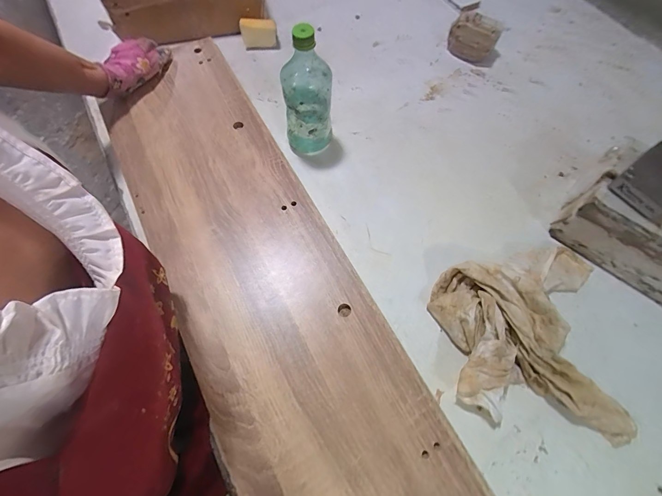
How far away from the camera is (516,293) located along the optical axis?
452 mm

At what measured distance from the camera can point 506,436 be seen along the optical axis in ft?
1.388

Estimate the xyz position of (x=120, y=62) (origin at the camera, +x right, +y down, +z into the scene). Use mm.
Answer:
(-342, -301, 532)

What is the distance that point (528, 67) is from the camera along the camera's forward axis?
0.698 m

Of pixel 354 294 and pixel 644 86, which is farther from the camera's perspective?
pixel 644 86

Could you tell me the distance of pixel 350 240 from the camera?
0.538m

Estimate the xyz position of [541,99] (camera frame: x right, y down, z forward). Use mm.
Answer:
(435, -308, 678)

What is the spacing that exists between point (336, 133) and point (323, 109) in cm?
10.8

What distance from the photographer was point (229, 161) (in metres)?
0.520

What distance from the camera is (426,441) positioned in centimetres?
36.4

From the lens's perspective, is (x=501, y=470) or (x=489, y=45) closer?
(x=501, y=470)

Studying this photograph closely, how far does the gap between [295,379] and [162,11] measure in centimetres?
76.8

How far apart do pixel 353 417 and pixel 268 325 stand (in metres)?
0.147

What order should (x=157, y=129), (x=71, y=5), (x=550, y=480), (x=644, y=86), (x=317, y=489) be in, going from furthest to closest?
1. (x=71, y=5)
2. (x=644, y=86)
3. (x=157, y=129)
4. (x=550, y=480)
5. (x=317, y=489)

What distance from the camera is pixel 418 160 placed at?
0.608 m

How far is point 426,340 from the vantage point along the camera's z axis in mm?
472

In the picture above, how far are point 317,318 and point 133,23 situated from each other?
71.5 centimetres

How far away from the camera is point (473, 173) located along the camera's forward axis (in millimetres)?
598

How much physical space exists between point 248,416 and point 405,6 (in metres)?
0.941

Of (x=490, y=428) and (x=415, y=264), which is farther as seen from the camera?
(x=415, y=264)

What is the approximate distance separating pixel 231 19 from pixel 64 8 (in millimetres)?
501

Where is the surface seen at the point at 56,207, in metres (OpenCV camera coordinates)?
(-0.156, -0.023, 0.187)

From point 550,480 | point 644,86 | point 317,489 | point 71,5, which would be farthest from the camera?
point 71,5
